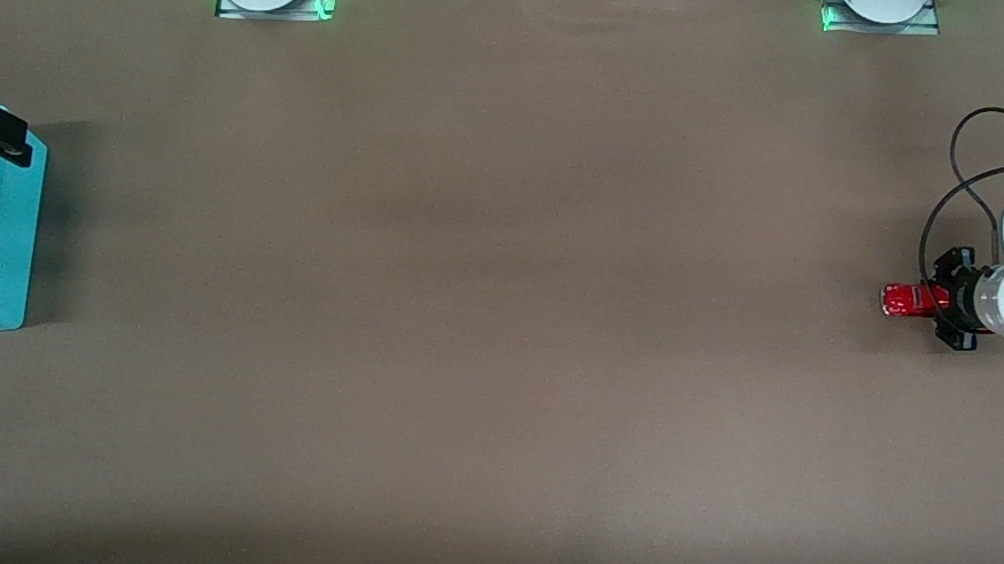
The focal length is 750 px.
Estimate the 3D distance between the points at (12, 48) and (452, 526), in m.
1.073
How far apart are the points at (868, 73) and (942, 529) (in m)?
0.700
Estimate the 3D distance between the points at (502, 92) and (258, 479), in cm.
68.1
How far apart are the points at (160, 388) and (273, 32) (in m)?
0.599
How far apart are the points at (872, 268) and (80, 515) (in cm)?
115.5
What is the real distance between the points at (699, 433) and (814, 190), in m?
0.418
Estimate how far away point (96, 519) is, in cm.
99.8
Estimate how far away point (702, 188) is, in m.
1.148
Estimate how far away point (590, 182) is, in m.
1.156
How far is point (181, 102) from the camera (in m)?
1.205
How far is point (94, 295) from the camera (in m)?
1.101
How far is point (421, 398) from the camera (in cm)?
104.8
